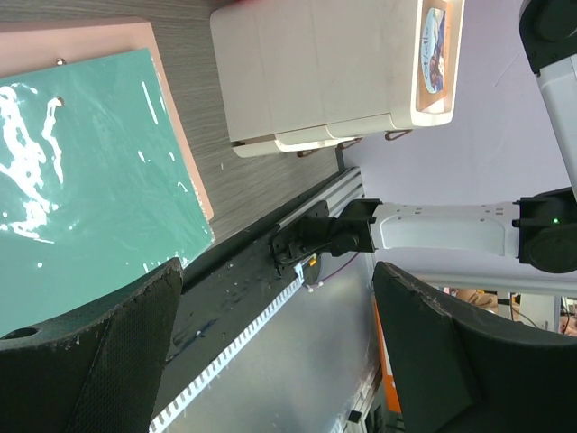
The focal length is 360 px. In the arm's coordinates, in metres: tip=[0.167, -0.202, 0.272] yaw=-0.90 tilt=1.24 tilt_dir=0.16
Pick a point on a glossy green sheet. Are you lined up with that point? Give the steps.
Glossy green sheet: at (99, 202)
Where the gripper would land if it went straight down: (36, 255)
Gap right in the picture ≈ 0.048 m
Gap up in the picture ≈ 0.050 m
Picture right, in the arm's axes = (cos(yaw), sin(yaw)) = (cos(-0.90), sin(-0.90)) = (0.622, -0.783)
Picture up, in the arm's axes = (-sin(yaw), cos(yaw)) = (0.783, 0.622)
Move = gap right × picture right + gap up × picture up = 0.048 × (0.622, -0.783) + 0.050 × (0.783, 0.622) = (0.069, -0.006) m
Goal = tip + move = (0.167, -0.202) + (0.069, -0.006) = (0.236, -0.208) m
Length of the move = √(0.069² + (-0.006)²) = 0.069 m
Lined up (within 0.02 m)? 0.069 ≥ 0.02, so no
